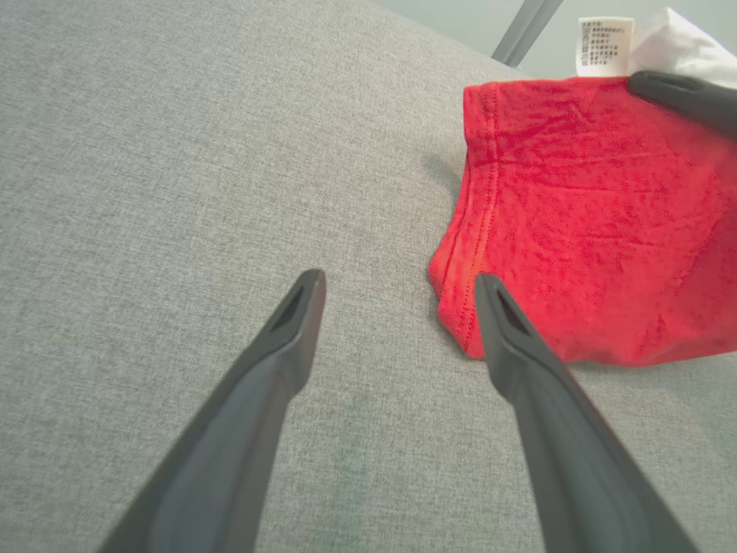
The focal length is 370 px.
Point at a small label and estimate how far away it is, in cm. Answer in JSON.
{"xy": [605, 31], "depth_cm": 17.2}
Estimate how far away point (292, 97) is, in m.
0.227
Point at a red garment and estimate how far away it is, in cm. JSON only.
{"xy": [642, 227], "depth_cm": 18.6}
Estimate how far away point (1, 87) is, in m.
0.166
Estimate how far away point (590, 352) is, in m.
0.200
